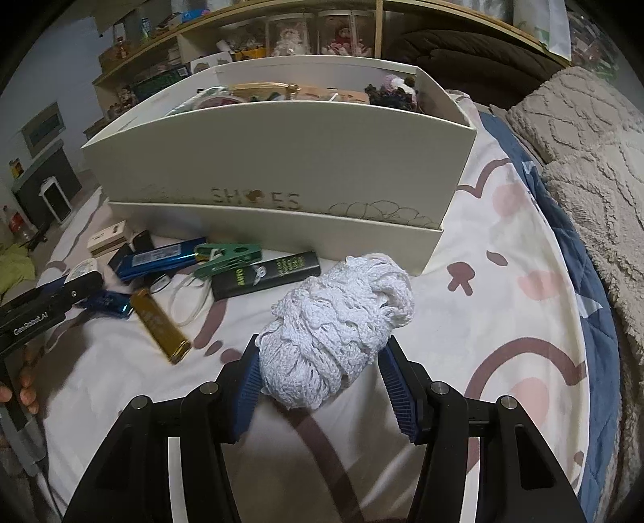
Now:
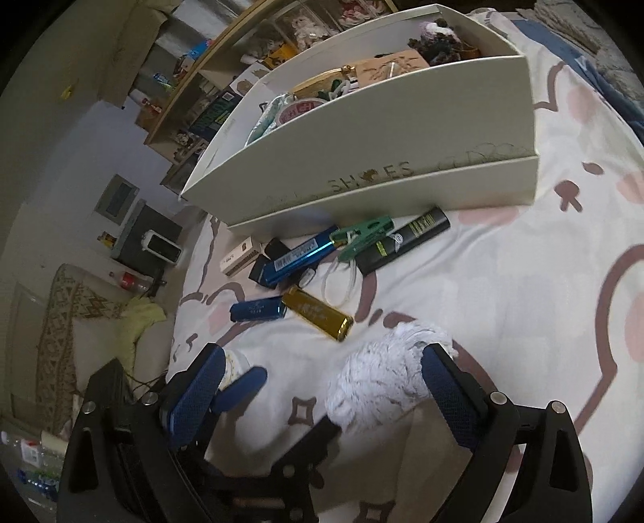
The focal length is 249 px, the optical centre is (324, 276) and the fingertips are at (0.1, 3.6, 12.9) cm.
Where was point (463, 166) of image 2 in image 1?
[355, 217]
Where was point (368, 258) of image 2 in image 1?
[224, 283]
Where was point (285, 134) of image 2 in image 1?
[192, 120]
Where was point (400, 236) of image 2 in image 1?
[263, 270]
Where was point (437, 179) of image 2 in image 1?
[323, 222]
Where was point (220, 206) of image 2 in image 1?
[109, 176]
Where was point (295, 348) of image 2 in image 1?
[129, 355]
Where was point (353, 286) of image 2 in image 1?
[201, 307]
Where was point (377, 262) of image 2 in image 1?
[233, 290]
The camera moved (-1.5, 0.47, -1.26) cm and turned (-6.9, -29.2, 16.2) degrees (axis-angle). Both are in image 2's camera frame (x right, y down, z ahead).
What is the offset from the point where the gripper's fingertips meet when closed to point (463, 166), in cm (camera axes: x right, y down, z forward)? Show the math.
Same point in image 1: (355, 217)
Lens distortion: too large to triangulate
Estimated depth ≈ 13.0 cm
Right of the camera ≈ 8.9 cm
Down from the camera ≈ -7.1 cm
From the fingertips = (right, down, depth) - fingertips = (8.9, -7.1, 13.0) - (0.1, 3.6, 12.9) = (8.8, -10.7, 0.1) cm
Would closing now pinch that exact spot? no
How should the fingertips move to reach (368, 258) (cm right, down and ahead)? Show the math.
Same point in image 1: (224, 283)
Lens distortion: too large to triangulate
Estimated depth ≈ 18.7 cm
Right of the camera = (x - centre x) · depth / focal length = (368 - 324) · 18.7 / 249 = 3.3 cm
Down from the camera = (y - centre y) · depth / focal length = (258 - 276) · 18.7 / 249 = -1.4 cm
From the fingertips = (right, down, depth) - fingertips = (3.3, -1.4, 18.7) - (0.1, 3.6, 12.9) = (3.2, -5.0, 5.8) cm
Would closing now pinch that exact spot? no
